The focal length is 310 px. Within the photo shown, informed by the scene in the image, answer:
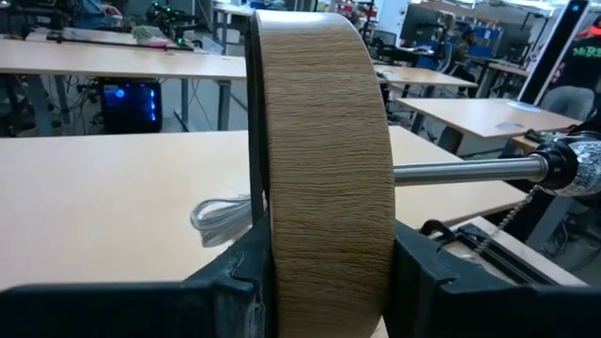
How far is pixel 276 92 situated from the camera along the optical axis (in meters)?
0.08

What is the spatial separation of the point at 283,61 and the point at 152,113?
10.878ft

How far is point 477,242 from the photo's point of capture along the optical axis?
79.2cm

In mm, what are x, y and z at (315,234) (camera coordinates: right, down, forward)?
(3, 16, 79)

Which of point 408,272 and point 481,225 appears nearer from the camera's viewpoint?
point 408,272

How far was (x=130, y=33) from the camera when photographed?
3.27 m

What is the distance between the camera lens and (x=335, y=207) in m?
0.08

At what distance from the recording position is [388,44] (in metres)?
4.56

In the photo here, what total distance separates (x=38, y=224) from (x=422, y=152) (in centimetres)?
139.5

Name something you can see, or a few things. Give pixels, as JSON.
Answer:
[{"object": "thin metal stem", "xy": [470, 173]}]

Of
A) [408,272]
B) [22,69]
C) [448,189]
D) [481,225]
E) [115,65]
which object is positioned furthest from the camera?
[115,65]

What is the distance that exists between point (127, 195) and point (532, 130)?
8.658ft

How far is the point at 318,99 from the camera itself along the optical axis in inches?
3.33

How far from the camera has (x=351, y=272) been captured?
0.261 feet

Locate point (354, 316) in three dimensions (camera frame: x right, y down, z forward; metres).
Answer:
(0.014, 0.040, 0.083)

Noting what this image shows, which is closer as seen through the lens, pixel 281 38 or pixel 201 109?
pixel 281 38

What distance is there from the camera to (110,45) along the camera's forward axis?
9.087ft

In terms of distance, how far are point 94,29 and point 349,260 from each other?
3952 mm
